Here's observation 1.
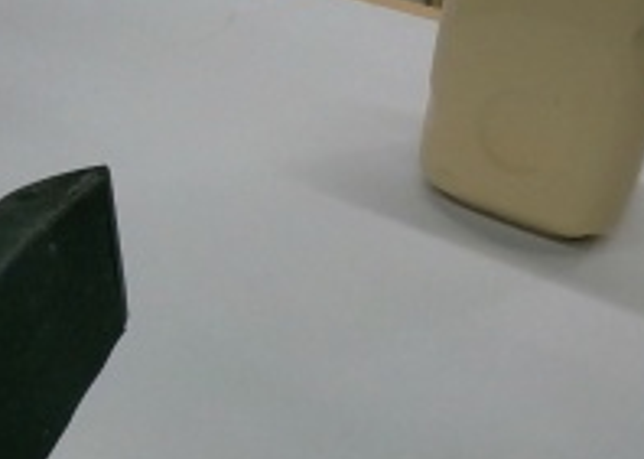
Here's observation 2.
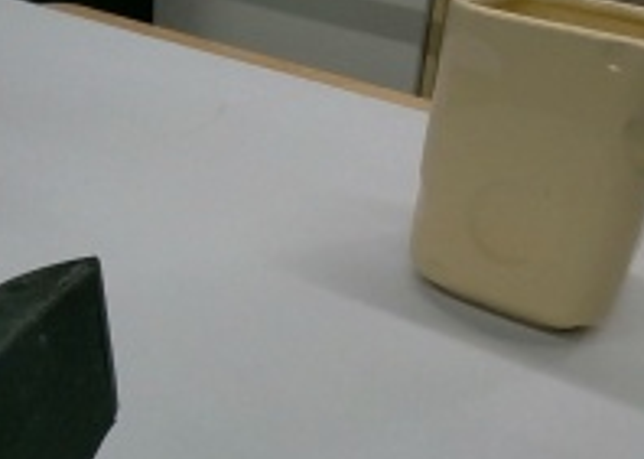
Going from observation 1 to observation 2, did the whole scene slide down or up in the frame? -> down
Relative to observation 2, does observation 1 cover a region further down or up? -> down
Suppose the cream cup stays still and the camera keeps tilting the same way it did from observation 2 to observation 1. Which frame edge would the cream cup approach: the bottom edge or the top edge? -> the top edge
